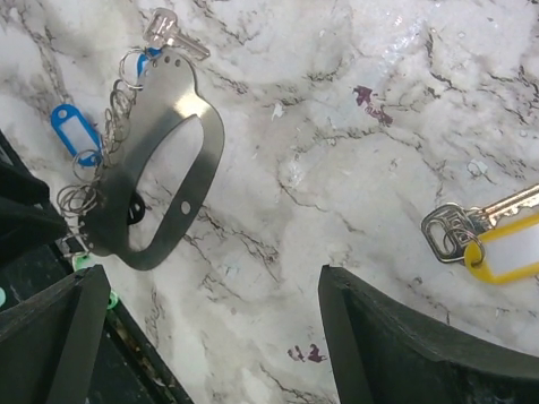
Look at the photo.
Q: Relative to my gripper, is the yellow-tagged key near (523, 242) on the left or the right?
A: right
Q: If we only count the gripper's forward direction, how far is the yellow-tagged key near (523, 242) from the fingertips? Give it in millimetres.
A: 27 mm
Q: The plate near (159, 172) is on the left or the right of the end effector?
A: left
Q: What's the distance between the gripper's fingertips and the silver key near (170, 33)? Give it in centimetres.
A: 19.0 cm
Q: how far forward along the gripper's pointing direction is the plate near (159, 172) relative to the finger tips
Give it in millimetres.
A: 130 mm
